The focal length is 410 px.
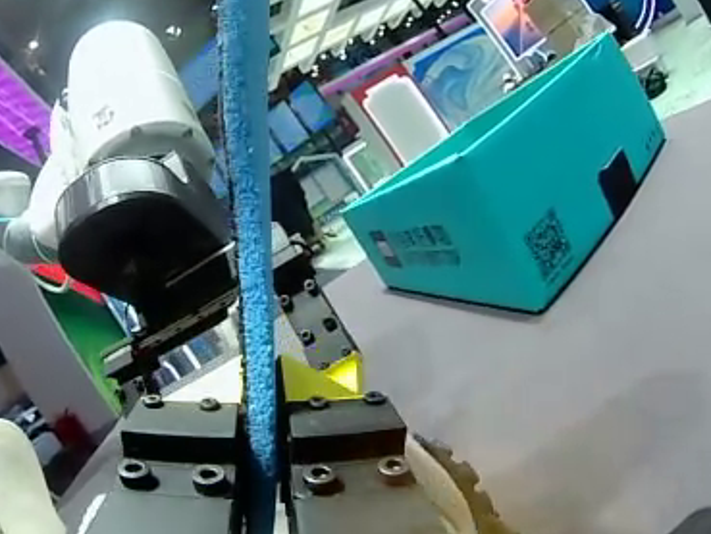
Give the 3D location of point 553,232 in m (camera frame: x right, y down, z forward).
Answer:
(0.162, -0.022, 0.303)

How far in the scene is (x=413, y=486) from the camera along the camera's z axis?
2.79 inches

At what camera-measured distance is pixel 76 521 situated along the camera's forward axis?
33.8 centimetres

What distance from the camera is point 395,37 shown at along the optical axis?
7789 mm

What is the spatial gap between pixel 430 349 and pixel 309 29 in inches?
342.17

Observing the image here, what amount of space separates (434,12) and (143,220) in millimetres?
9336

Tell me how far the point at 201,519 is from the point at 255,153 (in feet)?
0.222

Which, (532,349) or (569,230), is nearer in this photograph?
(532,349)

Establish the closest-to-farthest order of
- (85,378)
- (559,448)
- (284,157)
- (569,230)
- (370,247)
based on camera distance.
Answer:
1. (559,448)
2. (569,230)
3. (370,247)
4. (85,378)
5. (284,157)

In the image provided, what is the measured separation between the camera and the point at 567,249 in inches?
12.12

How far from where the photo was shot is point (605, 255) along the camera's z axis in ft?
0.989

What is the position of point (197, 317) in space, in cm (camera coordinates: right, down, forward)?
(-8.3, 2.8, 20.5)

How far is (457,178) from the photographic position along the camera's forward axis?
29.5 cm

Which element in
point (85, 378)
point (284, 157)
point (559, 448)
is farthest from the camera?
point (284, 157)

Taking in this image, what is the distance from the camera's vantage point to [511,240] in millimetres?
292

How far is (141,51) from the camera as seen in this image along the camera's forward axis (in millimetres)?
258

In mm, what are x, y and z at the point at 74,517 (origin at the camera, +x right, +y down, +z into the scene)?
(-317, 334, 350)

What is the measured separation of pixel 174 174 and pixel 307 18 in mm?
8719

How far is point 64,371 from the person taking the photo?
12.999ft

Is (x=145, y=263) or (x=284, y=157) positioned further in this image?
(x=284, y=157)

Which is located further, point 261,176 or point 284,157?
point 284,157

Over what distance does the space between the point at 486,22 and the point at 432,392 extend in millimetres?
8308

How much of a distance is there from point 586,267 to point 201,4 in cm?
783.4
